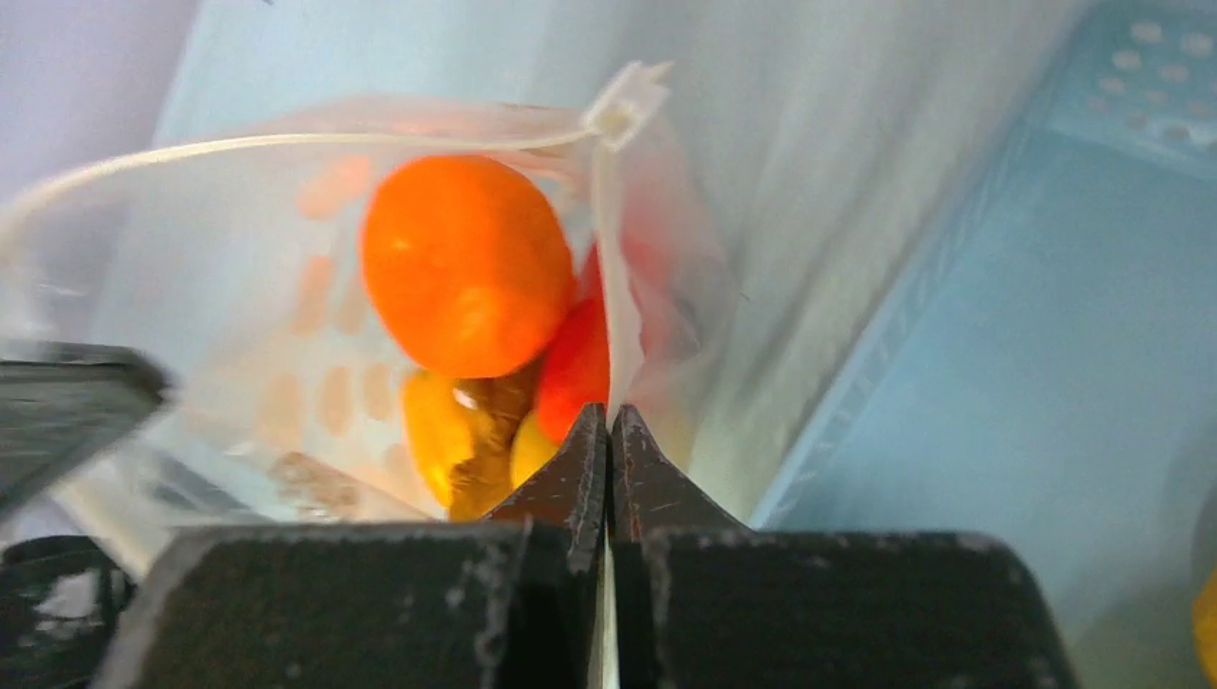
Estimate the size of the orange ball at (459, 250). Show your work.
Actual span: about 7.5 cm
Opposite edges: (410, 163), (523, 365)
Span in the image = sqrt((523 - 410)^2 + (365 - 163)^2) = 231 px
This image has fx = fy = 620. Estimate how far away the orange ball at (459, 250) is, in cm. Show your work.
Depth = focal length * actual span / span in the image = 620 * 7.5 / 231 = 20.1 cm
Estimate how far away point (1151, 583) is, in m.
0.24
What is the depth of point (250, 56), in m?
0.51
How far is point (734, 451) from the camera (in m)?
0.31
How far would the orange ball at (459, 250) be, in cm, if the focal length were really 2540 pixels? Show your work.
Depth = focal length * actual span / span in the image = 2540 * 7.5 / 231 = 82.5 cm
